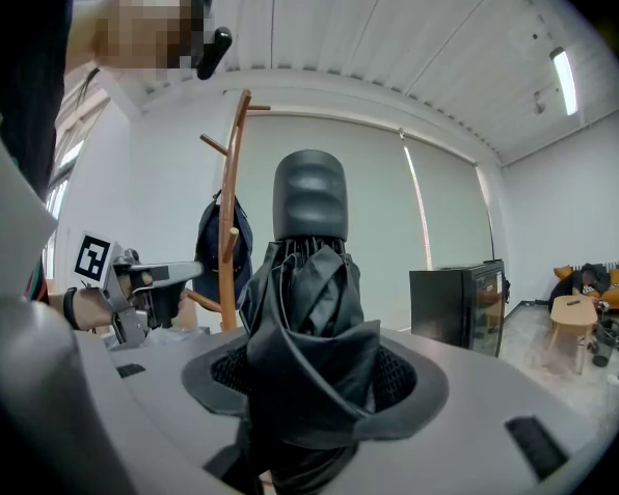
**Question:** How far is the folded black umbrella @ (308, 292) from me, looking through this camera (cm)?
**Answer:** 8.0cm.

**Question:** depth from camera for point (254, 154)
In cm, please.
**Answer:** 120.0cm.

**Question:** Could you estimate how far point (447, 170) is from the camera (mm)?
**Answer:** 1551mm.

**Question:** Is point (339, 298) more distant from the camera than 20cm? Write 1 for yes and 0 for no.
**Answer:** 0

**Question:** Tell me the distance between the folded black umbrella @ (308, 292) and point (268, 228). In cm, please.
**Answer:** 112.5cm.

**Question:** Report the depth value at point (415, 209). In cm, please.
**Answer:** 137.1cm.

